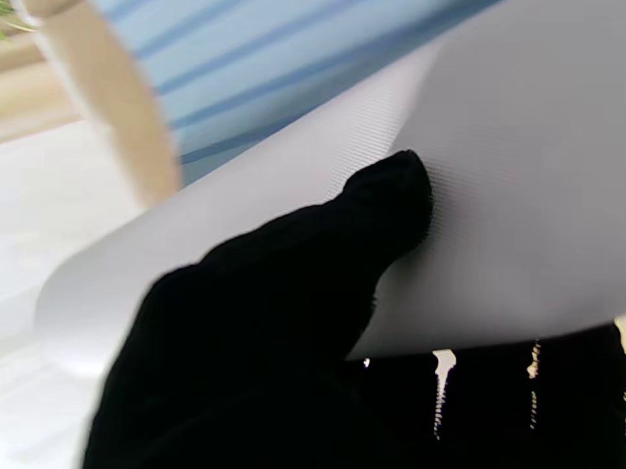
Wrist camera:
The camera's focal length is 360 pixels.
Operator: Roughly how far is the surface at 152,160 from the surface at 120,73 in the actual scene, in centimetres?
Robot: 12.1 cm.
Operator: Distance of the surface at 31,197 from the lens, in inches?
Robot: 22.5 in.
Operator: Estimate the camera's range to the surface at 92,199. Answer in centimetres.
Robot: 57.5 cm.
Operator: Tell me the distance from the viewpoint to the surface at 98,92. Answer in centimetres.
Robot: 50.6 cm.
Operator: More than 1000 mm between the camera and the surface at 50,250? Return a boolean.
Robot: False
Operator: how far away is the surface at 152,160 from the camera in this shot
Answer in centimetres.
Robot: 51.4 cm.
